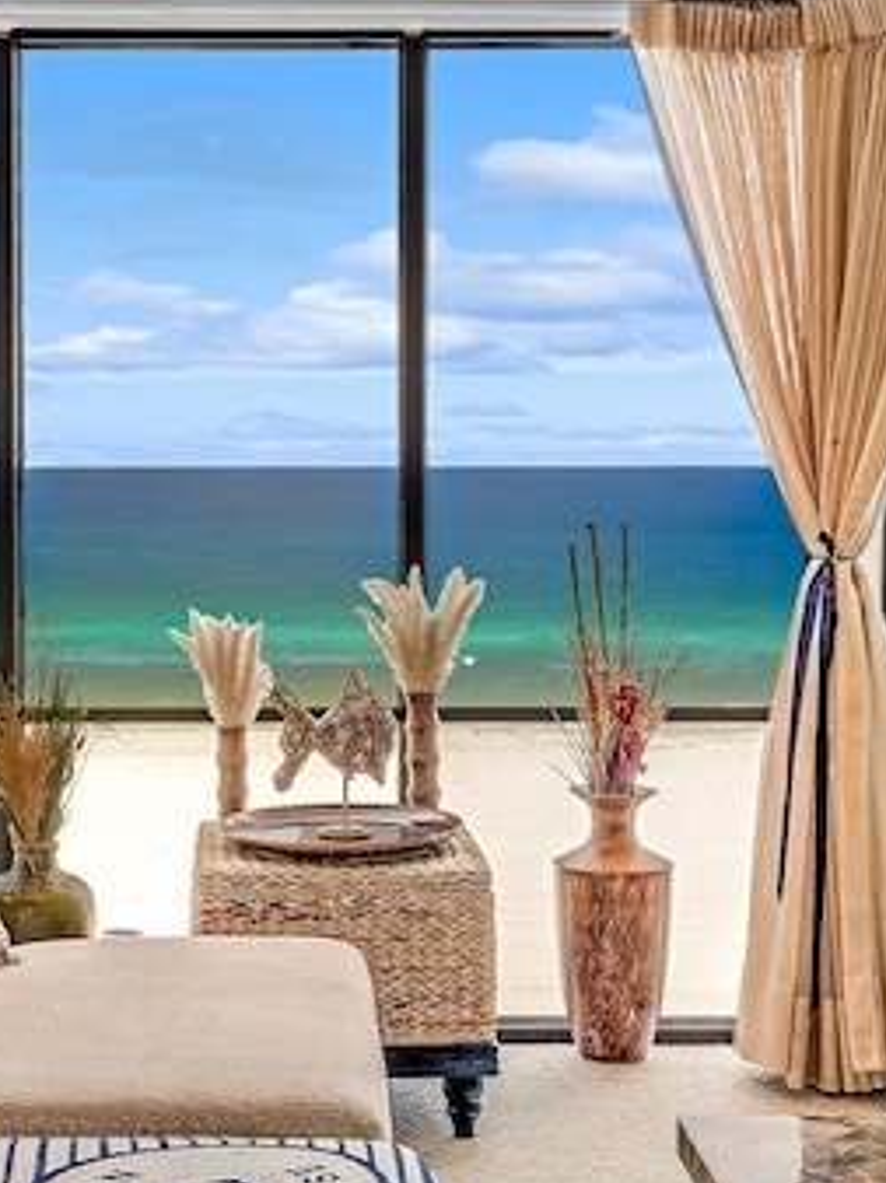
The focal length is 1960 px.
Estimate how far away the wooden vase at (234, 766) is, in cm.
471.1
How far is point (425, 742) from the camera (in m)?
4.734
